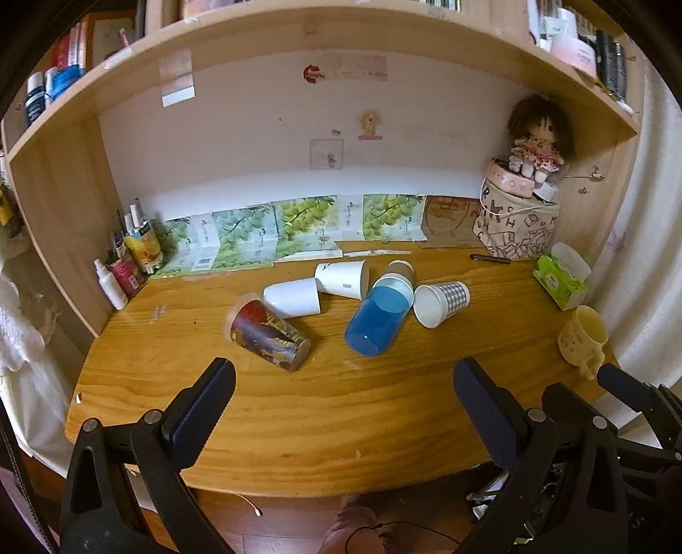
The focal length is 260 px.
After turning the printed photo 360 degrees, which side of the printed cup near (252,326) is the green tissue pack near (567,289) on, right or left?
right
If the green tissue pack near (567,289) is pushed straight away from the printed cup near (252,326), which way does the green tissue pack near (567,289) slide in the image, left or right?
right
